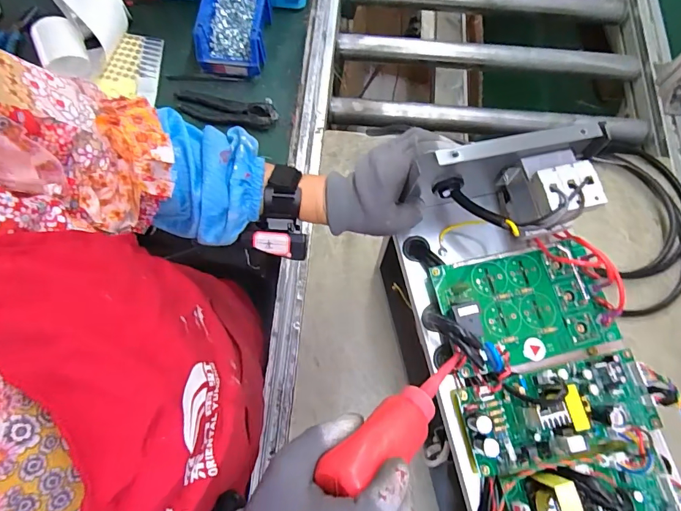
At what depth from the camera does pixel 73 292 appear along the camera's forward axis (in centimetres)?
22.1

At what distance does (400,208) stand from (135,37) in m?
0.618

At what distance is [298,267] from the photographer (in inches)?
25.32

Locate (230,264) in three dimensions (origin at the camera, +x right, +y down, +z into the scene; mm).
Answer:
(-273, 22, 1055)

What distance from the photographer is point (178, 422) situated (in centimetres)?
24.7

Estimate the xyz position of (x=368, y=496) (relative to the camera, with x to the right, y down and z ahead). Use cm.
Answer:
(1.7, 14.1, 24.8)

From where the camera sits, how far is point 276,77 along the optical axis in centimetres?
71.2

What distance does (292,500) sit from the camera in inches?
10.90

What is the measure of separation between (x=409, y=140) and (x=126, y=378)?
0.953 feet

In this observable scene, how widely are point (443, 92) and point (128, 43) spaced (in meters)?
0.700

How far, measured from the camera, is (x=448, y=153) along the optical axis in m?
0.345

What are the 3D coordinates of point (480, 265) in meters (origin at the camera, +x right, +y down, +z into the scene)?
(0.143, 0.010, 0.421)

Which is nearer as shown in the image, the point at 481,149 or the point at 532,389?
the point at 481,149

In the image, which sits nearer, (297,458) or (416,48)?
(297,458)

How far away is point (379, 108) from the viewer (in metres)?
0.738

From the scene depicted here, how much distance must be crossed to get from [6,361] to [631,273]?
743 millimetres

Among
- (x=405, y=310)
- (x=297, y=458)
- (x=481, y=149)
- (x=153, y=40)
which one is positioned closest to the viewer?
(x=297, y=458)

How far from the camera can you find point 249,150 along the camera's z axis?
39.5 cm

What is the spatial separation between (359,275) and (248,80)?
384 millimetres

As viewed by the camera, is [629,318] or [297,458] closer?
[297,458]

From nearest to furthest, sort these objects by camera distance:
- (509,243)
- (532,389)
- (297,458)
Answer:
(297,458)
(532,389)
(509,243)

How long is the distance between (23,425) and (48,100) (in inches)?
7.53

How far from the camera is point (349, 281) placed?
24.91 inches
